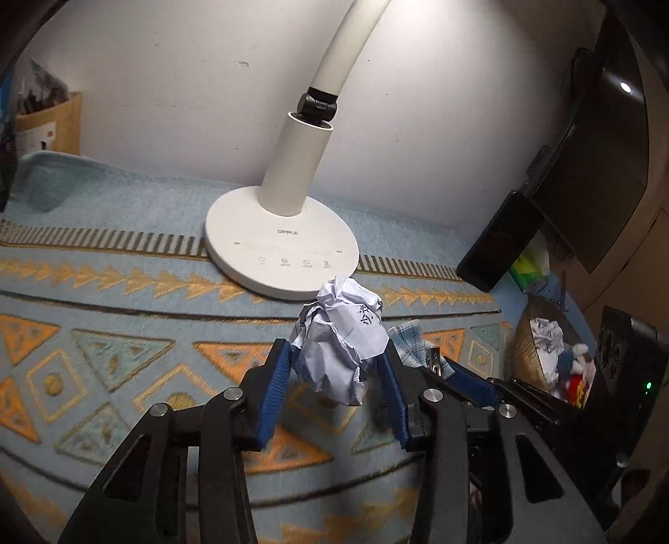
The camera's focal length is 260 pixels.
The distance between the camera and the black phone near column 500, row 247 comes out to 0.31 m.
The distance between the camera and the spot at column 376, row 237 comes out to 0.32 m.
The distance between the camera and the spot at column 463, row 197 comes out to 0.38 m.
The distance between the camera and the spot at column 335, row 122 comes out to 0.25 m.
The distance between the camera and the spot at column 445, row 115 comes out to 0.27 m.
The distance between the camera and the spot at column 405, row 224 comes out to 0.38 m.
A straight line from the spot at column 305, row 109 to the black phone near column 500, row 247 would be 0.31 m long.
